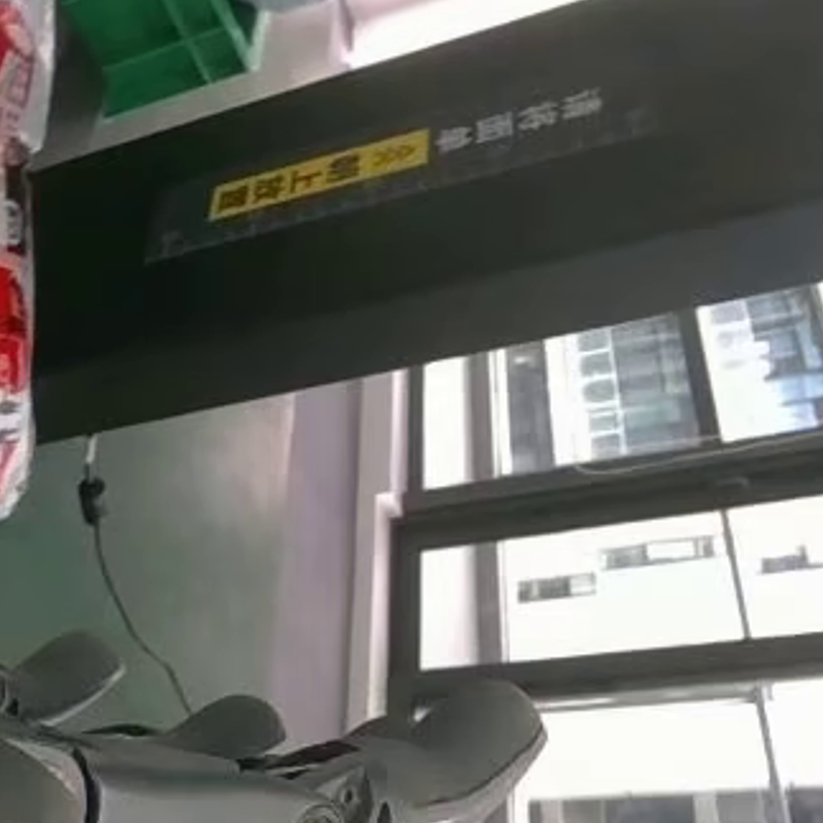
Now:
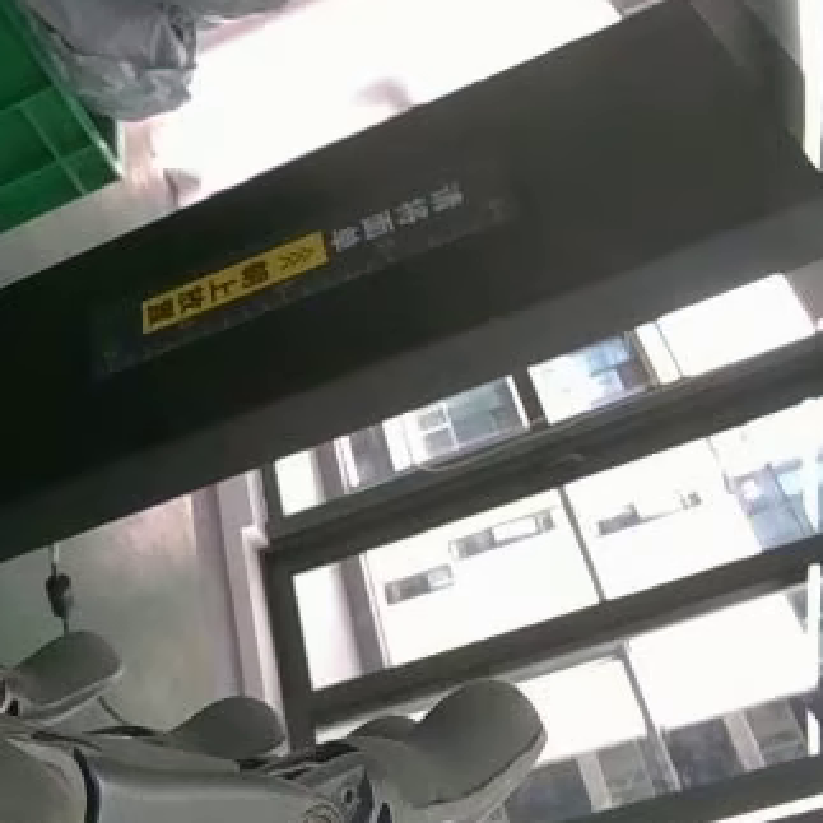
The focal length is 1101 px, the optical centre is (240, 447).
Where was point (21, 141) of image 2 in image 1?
[147, 12]
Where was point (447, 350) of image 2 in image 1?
[547, 278]
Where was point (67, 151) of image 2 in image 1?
[195, 30]
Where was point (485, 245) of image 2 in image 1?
[616, 162]
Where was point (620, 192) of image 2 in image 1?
[798, 115]
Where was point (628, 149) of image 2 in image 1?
[820, 65]
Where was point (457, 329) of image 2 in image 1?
[560, 255]
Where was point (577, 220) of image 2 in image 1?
[736, 143]
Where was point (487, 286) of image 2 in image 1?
[608, 209]
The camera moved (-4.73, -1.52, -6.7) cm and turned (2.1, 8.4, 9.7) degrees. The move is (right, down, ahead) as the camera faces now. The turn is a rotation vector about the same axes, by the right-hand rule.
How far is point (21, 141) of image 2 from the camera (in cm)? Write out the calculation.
Same point in image 1: (147, 12)
Lens distortion: small
With the camera's turn undone = (147, 12) rotated by (-2.1, -8.4, -9.7) degrees = (-86, 82)
Parallax in x = -86 − 21 = -107 px
Pixels from centre = -86 − 240 = -326 px
Depth = (focal length × move right − pixels from centre × move ahead) / parallax = (1101 × (-4.73) − (-326) × (-6.7)) / (-107) = (-5207.73 − 2184.2) / (-107) = -7391.93 / (-107) = 69.1 cm
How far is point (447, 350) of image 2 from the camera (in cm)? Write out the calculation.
Same point in image 1: (547, 278)
Lens distortion: small
With the camera's turn undone = (547, 278) rotated by (-2.1, -8.4, -9.7) degrees = (350, 289)
Parallax in x = 350 − 447 = -97 px
Pixels from centre = 350 − 240 = 110 px
Depth = (focal length × move right − pixels from centre × move ahead) / parallax = (1101 × (-4.73) − 110 × (-6.7)) / (-97) = (-5207.73 − (-737)) / (-97) = -4470.73 / (-97) = 46.1 cm
